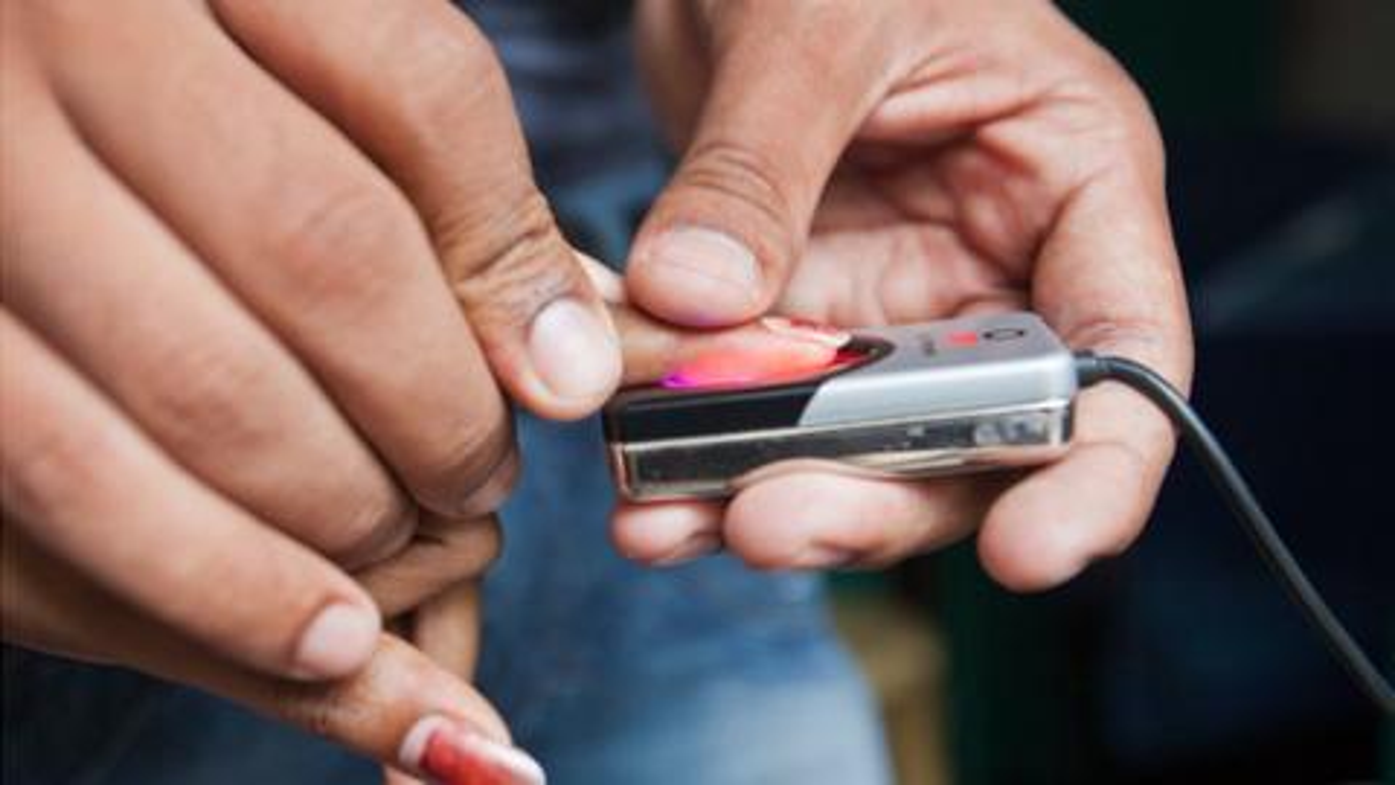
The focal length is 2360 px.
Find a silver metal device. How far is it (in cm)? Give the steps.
Position in the image: (861, 414)
Endpoints: (611, 455), (1070, 379)
Size in pixels = sqrt((1070 - 611)^2 + (455 - 379)^2) = 465 px
Real size ≈ 6.2 cm
Depth = focal length * real size / size in pixels = 2360 * 6.2 / 465 = 31.5 cm
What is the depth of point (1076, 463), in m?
0.316
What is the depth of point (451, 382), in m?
0.292
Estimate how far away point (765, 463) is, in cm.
31.6
